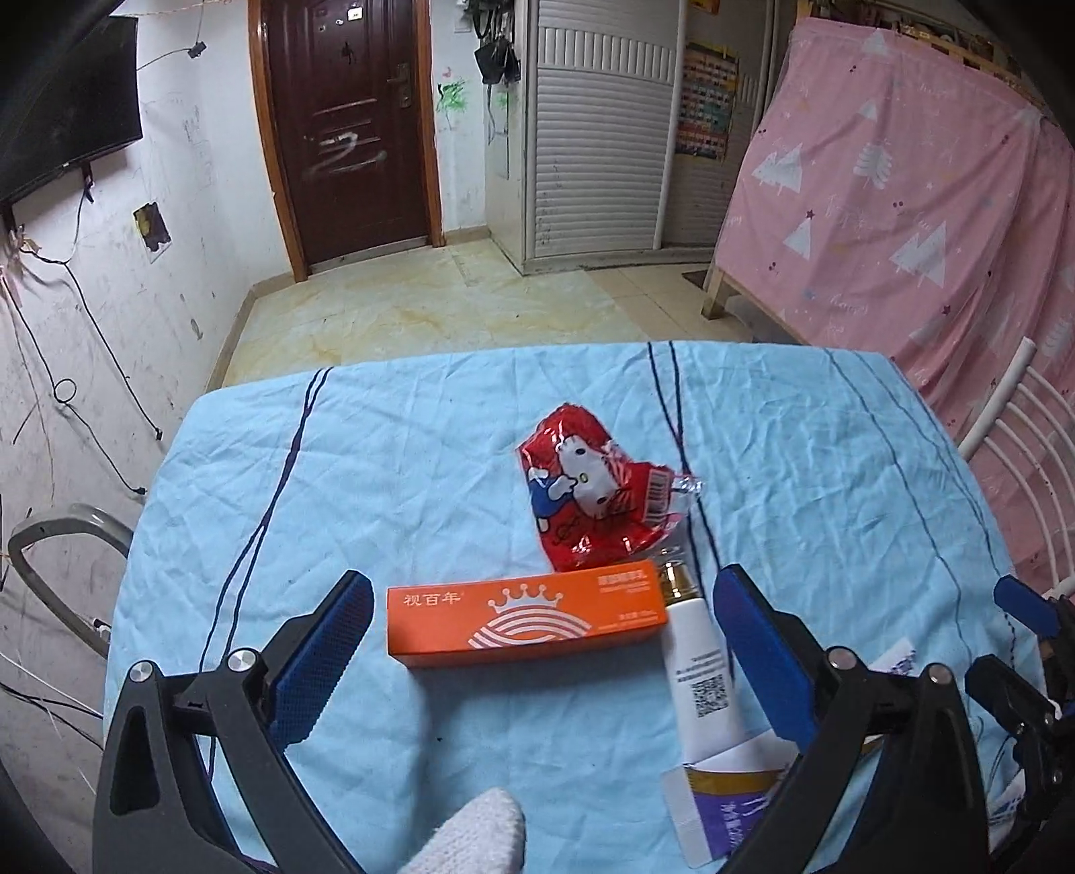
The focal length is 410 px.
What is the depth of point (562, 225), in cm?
170.9
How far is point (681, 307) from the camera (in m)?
1.72
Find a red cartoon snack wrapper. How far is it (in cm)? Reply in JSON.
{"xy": [598, 505], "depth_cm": 15.1}
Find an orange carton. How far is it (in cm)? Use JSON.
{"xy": [535, 617], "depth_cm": 12.2}
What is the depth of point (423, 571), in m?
0.15
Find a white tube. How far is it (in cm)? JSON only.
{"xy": [692, 641], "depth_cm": 12.6}
